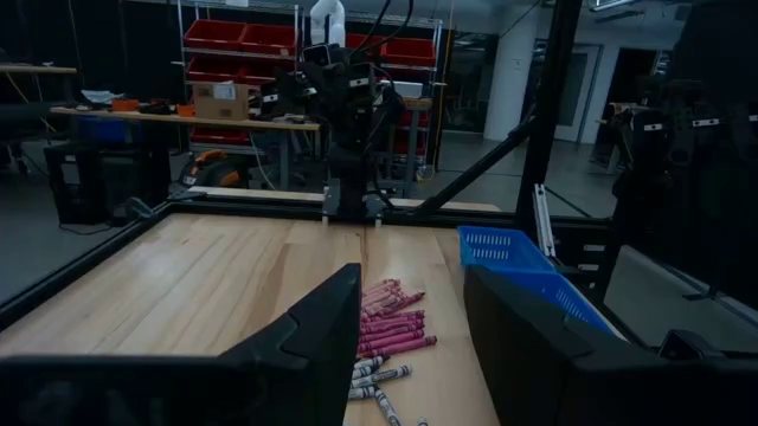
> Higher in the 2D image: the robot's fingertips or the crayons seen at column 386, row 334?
the robot's fingertips
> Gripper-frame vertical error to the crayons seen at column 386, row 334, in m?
down 0.224 m
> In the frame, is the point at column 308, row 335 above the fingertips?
no
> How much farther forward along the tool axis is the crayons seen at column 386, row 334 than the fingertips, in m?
0.273 m
